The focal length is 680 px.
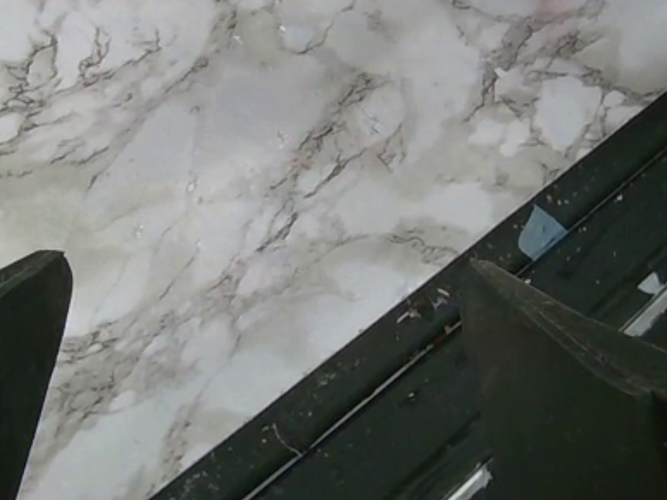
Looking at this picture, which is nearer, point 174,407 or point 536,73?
point 174,407

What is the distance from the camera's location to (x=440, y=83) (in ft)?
1.34

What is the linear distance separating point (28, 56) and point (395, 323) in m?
0.24

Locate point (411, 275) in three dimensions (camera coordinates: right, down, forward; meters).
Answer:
(0.042, 0.013, 0.378)

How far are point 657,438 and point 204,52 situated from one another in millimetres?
340

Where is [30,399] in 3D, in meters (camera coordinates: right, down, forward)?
(-0.058, 0.028, 0.127)

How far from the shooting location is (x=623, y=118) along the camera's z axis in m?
0.44

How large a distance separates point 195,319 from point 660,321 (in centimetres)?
27.3

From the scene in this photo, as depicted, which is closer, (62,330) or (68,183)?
(62,330)

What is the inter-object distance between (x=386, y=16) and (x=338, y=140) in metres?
0.09

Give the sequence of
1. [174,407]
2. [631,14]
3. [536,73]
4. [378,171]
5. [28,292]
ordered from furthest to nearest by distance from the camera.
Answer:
[631,14]
[536,73]
[378,171]
[174,407]
[28,292]

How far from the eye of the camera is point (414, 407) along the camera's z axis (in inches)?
14.42

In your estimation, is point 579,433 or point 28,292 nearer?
point 579,433

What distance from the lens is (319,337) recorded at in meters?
0.36

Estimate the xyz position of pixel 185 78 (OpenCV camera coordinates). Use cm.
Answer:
(-8.2, -9.5, 36.2)

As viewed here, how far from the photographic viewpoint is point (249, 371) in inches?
13.48

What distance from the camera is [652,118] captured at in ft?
1.47

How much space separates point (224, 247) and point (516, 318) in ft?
0.83

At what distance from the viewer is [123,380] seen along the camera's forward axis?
324 mm

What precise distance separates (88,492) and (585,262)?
299 mm

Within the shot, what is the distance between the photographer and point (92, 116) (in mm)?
344

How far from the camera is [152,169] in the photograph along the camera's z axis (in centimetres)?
34.8

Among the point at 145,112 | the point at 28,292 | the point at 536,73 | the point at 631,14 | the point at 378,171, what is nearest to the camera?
the point at 28,292
